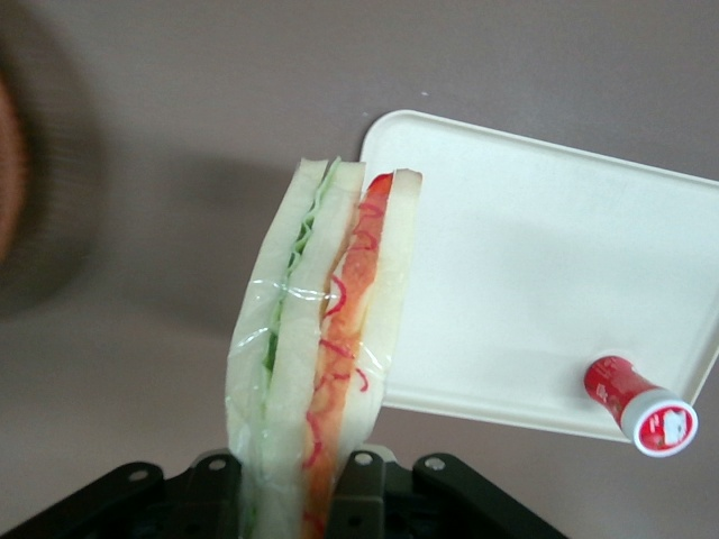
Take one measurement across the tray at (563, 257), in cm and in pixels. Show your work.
Real size: about 27.4 cm
Edges: (513, 425), (555, 145)
Size in pixels = sqrt((555 - 513)^2 + (425 - 145)^2) = 283 px
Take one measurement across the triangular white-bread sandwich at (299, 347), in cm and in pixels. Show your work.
Real size: about 5.0 cm
Edges: (233, 332), (388, 368)
Size in pixels = sqrt((388 - 233)^2 + (368 - 332)^2) = 159 px
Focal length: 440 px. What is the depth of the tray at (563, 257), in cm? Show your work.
Depth = focal length * real size / size in pixels = 440 * 27.4 / 283 = 42.6 cm
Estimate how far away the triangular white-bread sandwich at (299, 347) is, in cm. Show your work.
Depth = focal length * real size / size in pixels = 440 * 5.0 / 159 = 13.8 cm
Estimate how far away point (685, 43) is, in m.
0.347
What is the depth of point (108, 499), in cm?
9.9
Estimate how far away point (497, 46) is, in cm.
34.2
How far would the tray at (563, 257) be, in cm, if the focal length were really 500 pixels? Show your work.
Depth = focal length * real size / size in pixels = 500 * 27.4 / 283 = 48.4 cm
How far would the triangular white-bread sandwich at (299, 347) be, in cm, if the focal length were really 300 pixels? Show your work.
Depth = focal length * real size / size in pixels = 300 * 5.0 / 159 = 9.4 cm
